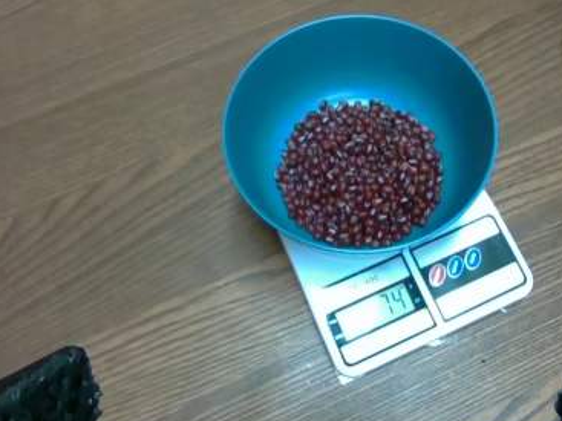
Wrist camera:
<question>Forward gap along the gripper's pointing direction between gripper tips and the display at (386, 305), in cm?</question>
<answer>20.6 centimetres.</answer>
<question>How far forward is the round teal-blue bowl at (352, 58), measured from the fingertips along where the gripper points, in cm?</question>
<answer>29.9 centimetres.</answer>
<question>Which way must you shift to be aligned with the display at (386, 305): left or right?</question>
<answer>Right.</answer>
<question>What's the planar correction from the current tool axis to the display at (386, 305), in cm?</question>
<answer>Right: 3.3 centimetres / down: 14.4 centimetres.</answer>
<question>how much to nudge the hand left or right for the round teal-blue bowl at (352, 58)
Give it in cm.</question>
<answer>Right: 1.0 centimetres.</answer>
